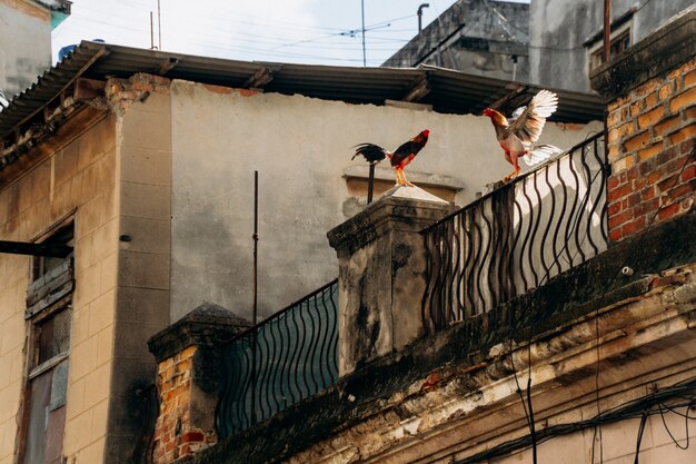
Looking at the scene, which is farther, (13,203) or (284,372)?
(13,203)

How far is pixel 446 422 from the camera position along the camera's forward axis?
10000 millimetres

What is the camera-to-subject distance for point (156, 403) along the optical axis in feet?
46.6

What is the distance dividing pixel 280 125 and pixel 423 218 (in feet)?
16.9

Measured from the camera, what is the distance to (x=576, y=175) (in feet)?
32.4

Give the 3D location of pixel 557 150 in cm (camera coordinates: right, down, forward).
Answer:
(141, -55, 1173)

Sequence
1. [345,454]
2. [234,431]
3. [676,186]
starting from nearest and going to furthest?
1. [676,186]
2. [345,454]
3. [234,431]

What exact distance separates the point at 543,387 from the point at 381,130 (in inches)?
306

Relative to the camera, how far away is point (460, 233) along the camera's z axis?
1096cm

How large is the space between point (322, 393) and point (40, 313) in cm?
587

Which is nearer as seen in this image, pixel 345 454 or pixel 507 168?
pixel 345 454

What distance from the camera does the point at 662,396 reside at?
338 inches

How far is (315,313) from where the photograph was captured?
13516 mm

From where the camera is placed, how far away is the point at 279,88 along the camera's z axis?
53.5 feet

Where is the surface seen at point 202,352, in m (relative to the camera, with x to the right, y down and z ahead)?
(-1.12, 0.93, 13.42)

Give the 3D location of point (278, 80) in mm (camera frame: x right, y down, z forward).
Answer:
(-644, -1401, 16141)

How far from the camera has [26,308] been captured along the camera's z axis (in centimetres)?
1702

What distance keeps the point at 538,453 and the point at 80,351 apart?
6.93 m

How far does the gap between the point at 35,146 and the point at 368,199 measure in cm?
371

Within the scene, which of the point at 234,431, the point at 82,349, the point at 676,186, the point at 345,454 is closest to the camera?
the point at 676,186

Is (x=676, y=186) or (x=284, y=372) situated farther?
(x=284, y=372)

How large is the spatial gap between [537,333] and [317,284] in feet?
22.8

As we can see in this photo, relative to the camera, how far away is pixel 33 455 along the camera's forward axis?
53.5ft
